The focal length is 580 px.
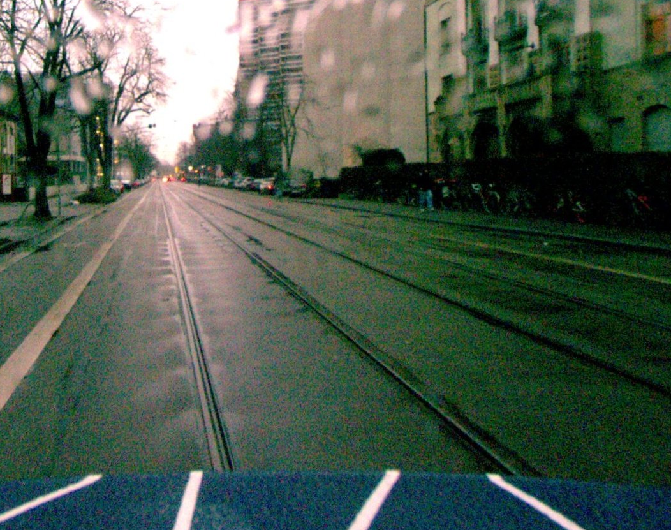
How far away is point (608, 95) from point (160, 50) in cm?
3342

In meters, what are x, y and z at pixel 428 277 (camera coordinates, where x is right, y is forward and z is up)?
(1.32, 9.81, -0.16)

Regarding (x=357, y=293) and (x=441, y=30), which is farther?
(x=441, y=30)

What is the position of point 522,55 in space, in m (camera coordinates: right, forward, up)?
(8.78, 30.40, 10.39)

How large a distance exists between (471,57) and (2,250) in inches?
1096

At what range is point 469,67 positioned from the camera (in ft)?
109

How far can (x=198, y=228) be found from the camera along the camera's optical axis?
17467mm

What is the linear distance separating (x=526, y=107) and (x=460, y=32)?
1086 cm

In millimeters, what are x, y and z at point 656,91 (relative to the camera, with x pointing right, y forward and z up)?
(10794, 22958, 6239)

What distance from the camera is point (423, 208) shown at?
23.9 metres

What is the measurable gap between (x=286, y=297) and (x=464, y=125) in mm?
25282

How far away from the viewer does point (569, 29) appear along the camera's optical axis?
84.8ft

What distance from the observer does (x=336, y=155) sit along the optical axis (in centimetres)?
6626

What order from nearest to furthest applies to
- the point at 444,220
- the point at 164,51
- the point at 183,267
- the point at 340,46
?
the point at 183,267 < the point at 444,220 < the point at 164,51 < the point at 340,46

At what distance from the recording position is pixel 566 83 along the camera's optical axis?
968 inches

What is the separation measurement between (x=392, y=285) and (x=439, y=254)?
154 inches

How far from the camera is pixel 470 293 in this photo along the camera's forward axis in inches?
341

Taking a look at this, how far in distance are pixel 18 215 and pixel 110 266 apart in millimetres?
15660

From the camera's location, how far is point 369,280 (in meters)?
9.46

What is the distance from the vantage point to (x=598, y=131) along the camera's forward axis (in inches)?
989

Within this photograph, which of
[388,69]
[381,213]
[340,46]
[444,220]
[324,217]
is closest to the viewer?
[444,220]

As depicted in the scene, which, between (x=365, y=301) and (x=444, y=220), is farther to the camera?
(x=444, y=220)

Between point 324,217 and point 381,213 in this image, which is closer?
point 324,217
